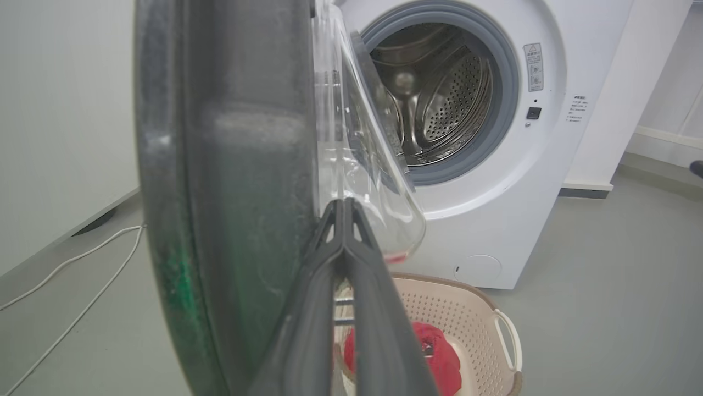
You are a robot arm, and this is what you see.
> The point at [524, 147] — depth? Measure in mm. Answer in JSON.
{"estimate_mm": 532}
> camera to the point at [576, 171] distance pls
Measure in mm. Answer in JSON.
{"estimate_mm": 1121}
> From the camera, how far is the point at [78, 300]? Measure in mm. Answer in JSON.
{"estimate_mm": 681}
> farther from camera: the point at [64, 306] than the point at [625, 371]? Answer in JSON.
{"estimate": true}
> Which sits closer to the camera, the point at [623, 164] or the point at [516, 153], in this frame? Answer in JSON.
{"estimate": "point at [516, 153]"}
